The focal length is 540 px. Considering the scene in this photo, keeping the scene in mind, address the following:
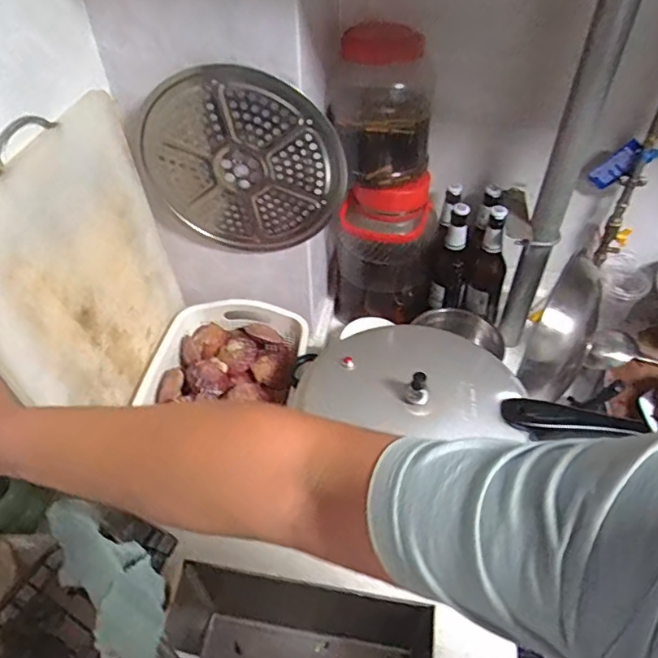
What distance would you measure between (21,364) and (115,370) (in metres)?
0.19

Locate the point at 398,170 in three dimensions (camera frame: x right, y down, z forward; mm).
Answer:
(107, -243, 827)

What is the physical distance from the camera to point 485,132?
104.7cm

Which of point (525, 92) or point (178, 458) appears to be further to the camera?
point (525, 92)

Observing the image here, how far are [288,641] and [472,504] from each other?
0.74m

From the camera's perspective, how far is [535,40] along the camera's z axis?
2.409 ft

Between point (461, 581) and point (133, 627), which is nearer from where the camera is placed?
point (461, 581)

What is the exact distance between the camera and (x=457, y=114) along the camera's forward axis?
3.385ft

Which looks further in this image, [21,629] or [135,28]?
[135,28]

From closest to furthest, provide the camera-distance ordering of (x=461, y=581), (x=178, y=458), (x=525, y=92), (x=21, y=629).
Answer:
(x=461, y=581) < (x=178, y=458) < (x=21, y=629) < (x=525, y=92)

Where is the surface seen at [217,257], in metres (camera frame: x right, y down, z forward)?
(-0.185, -0.119, 0.890)

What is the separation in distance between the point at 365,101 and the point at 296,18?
0.19m

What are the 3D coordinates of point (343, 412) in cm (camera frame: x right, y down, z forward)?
(1.8, 10.5, 67.5)

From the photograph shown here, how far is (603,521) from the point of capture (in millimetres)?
238

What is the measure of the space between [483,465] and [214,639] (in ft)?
2.52

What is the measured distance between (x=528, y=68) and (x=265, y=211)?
45.3 centimetres

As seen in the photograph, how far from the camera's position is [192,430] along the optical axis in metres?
0.37

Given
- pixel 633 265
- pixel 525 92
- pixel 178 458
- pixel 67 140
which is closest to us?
pixel 178 458

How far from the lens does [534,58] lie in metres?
0.78

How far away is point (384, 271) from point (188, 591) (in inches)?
24.91

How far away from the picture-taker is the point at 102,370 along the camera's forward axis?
0.71 metres

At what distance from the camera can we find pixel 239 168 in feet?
2.42

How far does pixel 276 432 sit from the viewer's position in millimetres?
361
